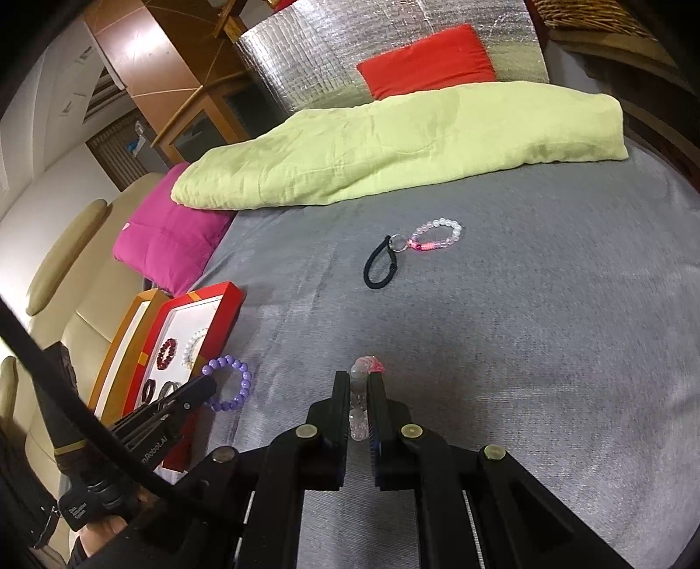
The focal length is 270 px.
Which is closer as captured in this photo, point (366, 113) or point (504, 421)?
point (504, 421)

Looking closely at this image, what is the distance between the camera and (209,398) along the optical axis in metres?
0.198

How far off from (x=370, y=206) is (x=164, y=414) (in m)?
0.350

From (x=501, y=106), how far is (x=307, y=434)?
44.5 centimetres

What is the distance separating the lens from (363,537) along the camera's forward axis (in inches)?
5.13

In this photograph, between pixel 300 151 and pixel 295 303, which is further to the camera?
pixel 300 151

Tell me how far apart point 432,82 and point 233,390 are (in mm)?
851

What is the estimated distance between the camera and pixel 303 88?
721 mm

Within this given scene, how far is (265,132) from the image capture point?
837mm

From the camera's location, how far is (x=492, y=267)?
214mm

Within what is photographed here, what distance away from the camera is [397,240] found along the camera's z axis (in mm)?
291

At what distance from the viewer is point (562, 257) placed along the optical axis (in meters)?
0.185

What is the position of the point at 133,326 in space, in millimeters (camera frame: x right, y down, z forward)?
(-554, 45, 506)

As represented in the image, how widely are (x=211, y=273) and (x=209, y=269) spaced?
55mm

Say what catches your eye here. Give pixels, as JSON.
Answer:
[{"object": "pale pink bead ring", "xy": [411, 245]}]

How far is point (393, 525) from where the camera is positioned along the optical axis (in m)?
0.129

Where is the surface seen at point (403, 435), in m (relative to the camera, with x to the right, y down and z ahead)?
(0.014, 0.037, 0.072)

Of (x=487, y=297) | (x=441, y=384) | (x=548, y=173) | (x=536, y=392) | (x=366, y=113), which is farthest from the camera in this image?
(x=366, y=113)
